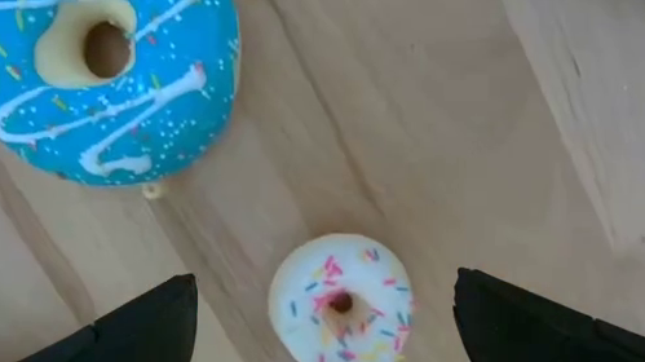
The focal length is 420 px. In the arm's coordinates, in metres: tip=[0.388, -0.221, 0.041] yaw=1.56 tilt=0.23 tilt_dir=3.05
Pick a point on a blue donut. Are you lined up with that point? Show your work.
Blue donut: pixel (120, 132)
Spot straight below the gripper: (313, 256)
Error right in the picture ≈ -0.056 m
Error up in the picture ≈ 0.039 m
Picture right, in the arm's axes = (cos(yaw), sin(yaw)) = (cos(1.56), sin(1.56)) = (0.011, 1.000)
Picture up, in the arm's axes = (-sin(yaw), cos(yaw)) = (-1.000, 0.011)
Move = error right × picture right + error up × picture up = -0.056 × (0.011, 1.000) + 0.039 × (-1.000, 0.011) = (-0.040, -0.056) m
New position = tip + move = (0.388, -0.221) + (-0.040, -0.056) = (0.348, -0.277) m
Length of the move = √((-0.040)² + (-0.056)²) = 0.069 m
Lined up (within 0.02 m)? 0.069 ≥ 0.02, so no
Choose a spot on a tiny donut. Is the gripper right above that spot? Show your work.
Tiny donut: pixel (339, 292)
Spot straight below the gripper: (313, 256)
Error right in the picture ≈ 0.009 m
Error up in the picture ≈ -0.014 m
Picture right, in the arm's axes = (cos(yaw), sin(yaw)) = (cos(1.56), sin(1.56)) = (0.011, 1.000)
Picture up, in the arm's axes = (-sin(yaw), cos(yaw)) = (-1.000, 0.011)
Move = error right × picture right + error up × picture up = 0.009 × (0.011, 1.000) + (-0.014) × (-1.000, 0.011) = (0.014, 0.009) m
New position = tip + move = (0.388, -0.221) + (0.014, 0.009) = (0.402, -0.212) m
Length of the move = √(0.014² + 0.009²) = 0.017 m
Lined up (within 0.02 m)? 0.017 < 0.02, so yes
